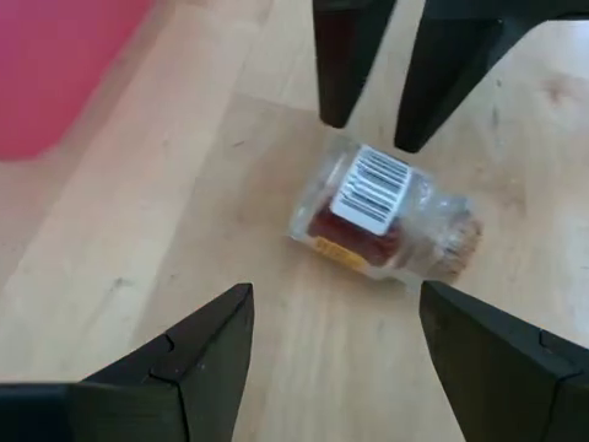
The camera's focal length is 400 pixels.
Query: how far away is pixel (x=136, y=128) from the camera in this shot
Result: About 16.9 cm.
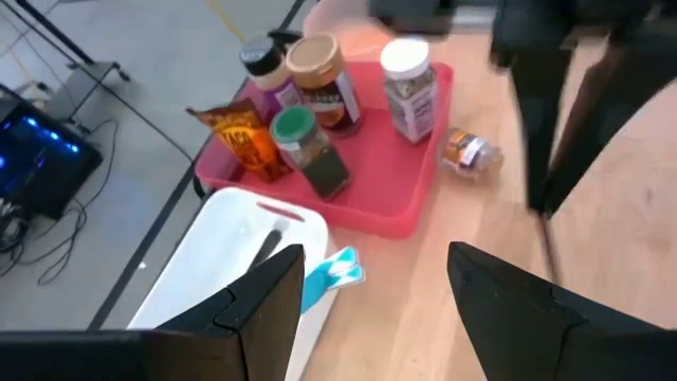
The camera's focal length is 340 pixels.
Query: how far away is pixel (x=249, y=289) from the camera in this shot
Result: About 7.4 cm.
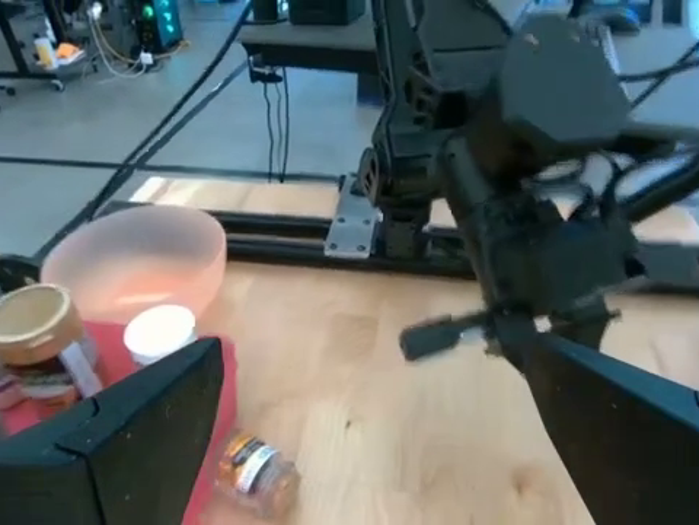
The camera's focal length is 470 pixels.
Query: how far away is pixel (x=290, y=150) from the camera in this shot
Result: About 263.6 cm.
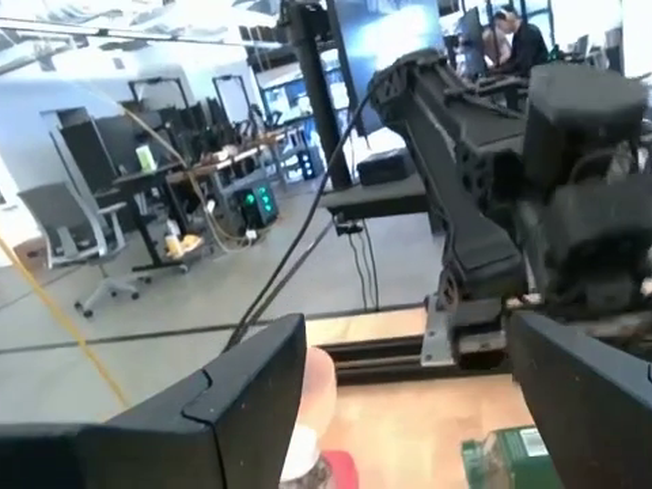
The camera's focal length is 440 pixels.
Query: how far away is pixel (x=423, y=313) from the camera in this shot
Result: About 67.2 cm.
